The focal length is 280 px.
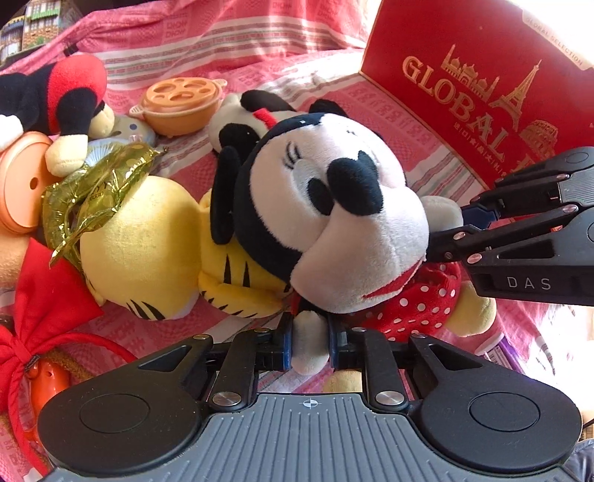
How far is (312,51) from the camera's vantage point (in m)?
0.44

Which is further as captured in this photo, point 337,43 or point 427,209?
point 337,43

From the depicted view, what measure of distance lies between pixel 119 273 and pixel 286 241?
110mm

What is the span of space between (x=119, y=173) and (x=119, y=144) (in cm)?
10.6

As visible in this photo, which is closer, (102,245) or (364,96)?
(102,245)

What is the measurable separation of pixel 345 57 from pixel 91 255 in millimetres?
516

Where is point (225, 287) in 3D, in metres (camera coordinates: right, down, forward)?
(-0.056, 0.024, 0.180)

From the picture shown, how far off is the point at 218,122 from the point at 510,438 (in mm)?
291

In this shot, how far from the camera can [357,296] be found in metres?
0.12

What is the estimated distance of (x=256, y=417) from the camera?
0.05 meters

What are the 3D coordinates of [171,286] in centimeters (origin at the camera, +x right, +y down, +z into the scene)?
(-8.8, 2.2, 16.1)

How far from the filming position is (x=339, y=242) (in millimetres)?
107

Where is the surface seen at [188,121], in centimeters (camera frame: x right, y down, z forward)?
(-13.7, -14.9, 27.2)

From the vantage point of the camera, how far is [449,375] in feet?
0.21

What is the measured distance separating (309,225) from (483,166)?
31.8 centimetres

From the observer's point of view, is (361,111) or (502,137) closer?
(502,137)

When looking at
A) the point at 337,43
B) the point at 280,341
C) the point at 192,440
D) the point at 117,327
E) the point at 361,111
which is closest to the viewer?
the point at 192,440

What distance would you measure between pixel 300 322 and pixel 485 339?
0.21m

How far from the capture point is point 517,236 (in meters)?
0.10

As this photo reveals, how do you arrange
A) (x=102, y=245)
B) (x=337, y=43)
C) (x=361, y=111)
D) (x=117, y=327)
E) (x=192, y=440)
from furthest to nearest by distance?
(x=337, y=43)
(x=361, y=111)
(x=117, y=327)
(x=102, y=245)
(x=192, y=440)

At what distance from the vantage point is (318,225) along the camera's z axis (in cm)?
10.8

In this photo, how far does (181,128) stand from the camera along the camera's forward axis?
10.89 inches

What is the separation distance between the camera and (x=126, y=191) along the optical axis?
5.09 inches
